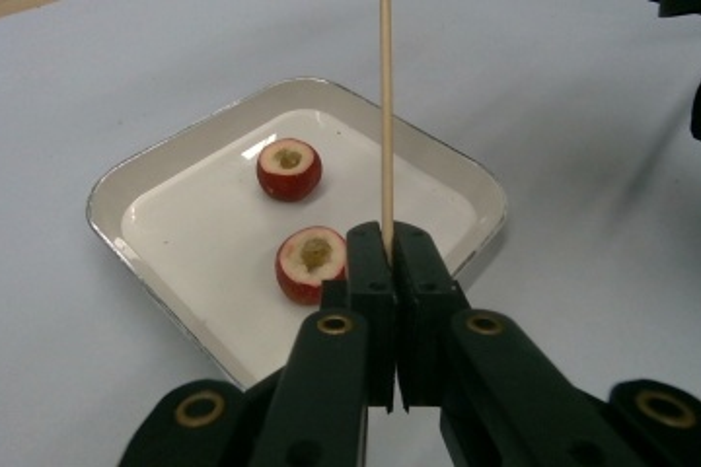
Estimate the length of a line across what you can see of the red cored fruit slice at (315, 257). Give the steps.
Real size ~ 3.1 cm
Opposite edges: (283, 290), (338, 234)
Size in pixels = sqrt((338 - 283)**2 + (290 - 234)**2) = 78 px
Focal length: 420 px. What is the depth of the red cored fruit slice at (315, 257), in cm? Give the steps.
Distance from the camera = focal length * real size / size in pixels = 420 * 3.1 / 78 = 16.7 cm
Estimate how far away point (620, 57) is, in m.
0.31
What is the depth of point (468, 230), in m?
0.20
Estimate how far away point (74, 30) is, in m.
0.31
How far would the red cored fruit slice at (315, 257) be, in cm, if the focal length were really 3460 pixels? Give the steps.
Distance from the camera = focal length * real size / size in pixels = 3460 * 3.1 / 78 = 137.5 cm
